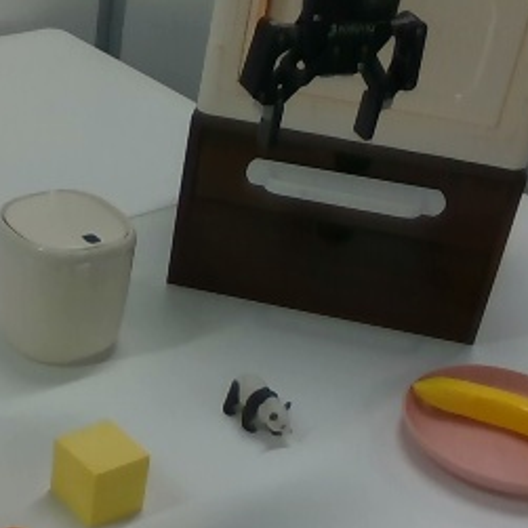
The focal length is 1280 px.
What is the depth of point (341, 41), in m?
1.013
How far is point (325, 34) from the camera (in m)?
1.004
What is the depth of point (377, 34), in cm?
102.0
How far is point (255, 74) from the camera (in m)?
1.029
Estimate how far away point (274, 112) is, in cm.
103.9
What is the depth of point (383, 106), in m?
1.072
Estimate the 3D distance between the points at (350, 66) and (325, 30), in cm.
4.4
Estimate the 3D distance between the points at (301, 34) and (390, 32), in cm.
7.8
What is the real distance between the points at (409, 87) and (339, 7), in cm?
12.2
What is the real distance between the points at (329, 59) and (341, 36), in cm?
2.1
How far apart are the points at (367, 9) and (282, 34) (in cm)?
6.5
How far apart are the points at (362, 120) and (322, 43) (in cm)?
10.5
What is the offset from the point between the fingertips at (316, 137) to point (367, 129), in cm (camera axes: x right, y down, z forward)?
4.4, -0.8, 0.5
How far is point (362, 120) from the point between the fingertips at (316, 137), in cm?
4.5
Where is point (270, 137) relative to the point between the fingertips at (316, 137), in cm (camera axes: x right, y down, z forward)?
-4.2, 0.4, -2.5
